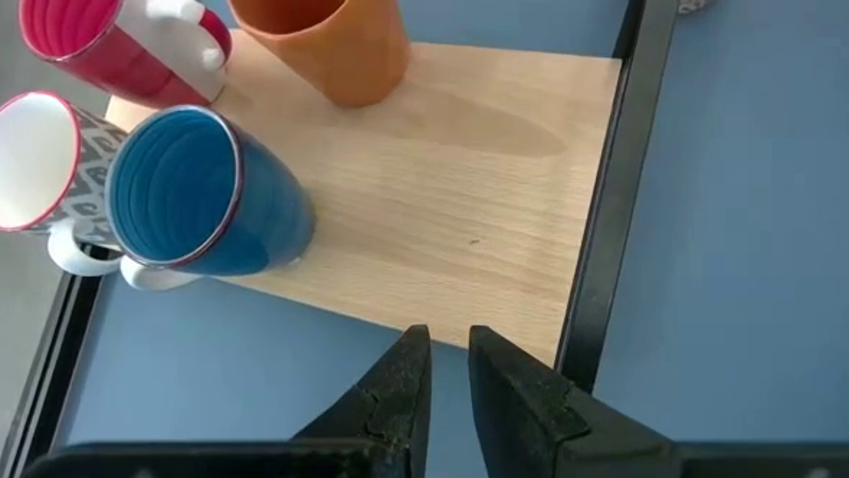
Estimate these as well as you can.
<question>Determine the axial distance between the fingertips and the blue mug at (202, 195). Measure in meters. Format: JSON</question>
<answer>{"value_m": 0.202}</answer>
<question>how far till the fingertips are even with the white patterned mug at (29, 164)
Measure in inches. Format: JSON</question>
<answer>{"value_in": 7.6}</answer>
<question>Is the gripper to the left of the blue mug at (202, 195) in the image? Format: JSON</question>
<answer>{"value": false}</answer>
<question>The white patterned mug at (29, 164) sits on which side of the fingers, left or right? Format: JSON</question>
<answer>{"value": "left"}</answer>
